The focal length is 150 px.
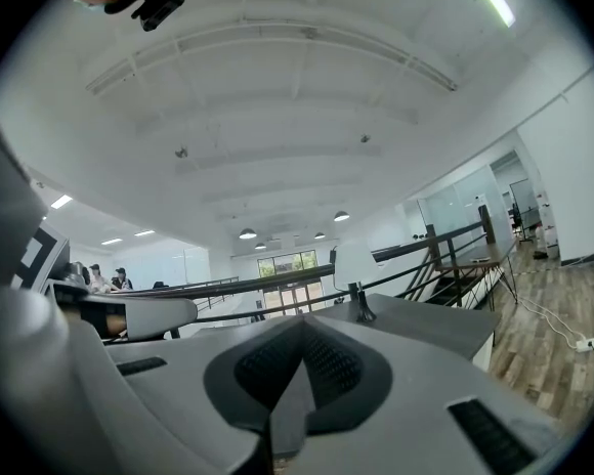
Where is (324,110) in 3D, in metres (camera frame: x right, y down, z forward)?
(0.473, -2.323, 2.307)

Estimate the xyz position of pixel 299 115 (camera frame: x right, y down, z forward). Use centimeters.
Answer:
(2.8, -221.9, 236.4)

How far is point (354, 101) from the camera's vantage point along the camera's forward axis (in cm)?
215.5

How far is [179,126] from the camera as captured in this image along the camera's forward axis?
6.421ft

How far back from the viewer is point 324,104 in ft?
7.229

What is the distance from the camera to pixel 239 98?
1851 mm

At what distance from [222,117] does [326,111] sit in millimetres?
1832

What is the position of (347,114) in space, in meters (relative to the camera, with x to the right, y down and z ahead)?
(0.963, -2.403, 2.431)

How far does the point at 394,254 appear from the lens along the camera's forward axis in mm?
1279

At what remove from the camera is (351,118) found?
8.297 ft

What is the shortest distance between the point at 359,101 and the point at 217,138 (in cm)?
275.1

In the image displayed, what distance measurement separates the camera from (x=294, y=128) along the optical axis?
8.685 ft

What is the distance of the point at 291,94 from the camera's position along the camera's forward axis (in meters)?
1.953

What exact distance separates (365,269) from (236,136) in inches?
125.16

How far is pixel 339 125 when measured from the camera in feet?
8.809
